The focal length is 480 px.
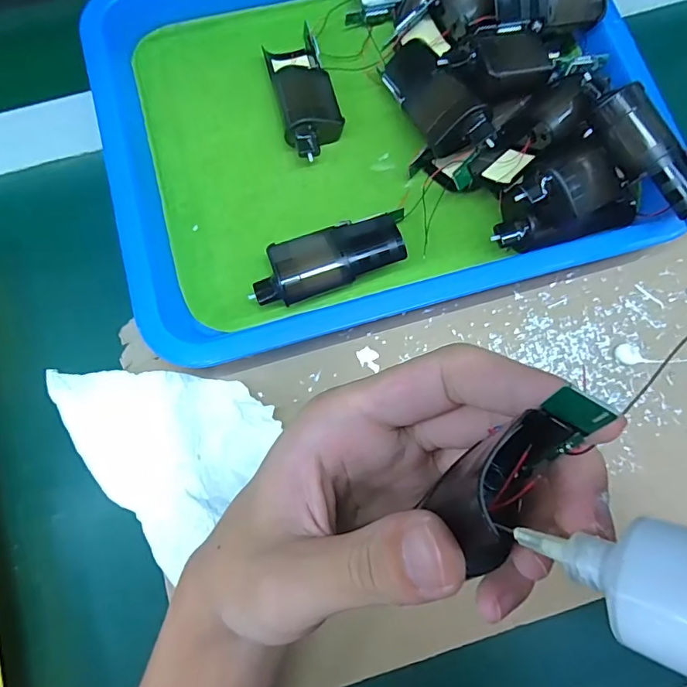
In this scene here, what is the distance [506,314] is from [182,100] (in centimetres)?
25.2

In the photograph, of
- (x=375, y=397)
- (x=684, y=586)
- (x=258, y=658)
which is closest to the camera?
(x=684, y=586)

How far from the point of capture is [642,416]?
273 millimetres

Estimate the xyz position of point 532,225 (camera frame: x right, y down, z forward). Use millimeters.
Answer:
(106, -66, 272)

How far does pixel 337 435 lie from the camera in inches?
5.67

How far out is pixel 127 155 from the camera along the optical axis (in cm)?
28.6

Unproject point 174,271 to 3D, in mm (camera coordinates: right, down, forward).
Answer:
(-101, -43, 289)

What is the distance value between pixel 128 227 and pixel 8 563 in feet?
0.644

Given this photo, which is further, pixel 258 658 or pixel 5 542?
pixel 5 542

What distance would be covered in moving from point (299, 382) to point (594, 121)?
0.713ft

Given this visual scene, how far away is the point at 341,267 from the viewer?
0.272 meters

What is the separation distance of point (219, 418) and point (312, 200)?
0.478 ft

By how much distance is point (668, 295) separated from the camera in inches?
11.51

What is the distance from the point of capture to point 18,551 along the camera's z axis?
27.0 centimetres

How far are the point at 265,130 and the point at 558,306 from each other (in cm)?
21.6

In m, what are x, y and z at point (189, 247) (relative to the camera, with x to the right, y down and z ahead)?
(-0.094, -0.059, 0.296)

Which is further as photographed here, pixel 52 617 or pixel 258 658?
pixel 52 617

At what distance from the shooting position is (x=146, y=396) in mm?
265

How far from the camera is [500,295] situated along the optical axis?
29.6 cm

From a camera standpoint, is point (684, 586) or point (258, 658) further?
point (258, 658)

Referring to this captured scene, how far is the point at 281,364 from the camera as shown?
286 millimetres

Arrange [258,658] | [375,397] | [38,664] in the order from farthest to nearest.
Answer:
[38,664], [258,658], [375,397]

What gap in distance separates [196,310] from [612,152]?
9.85 inches
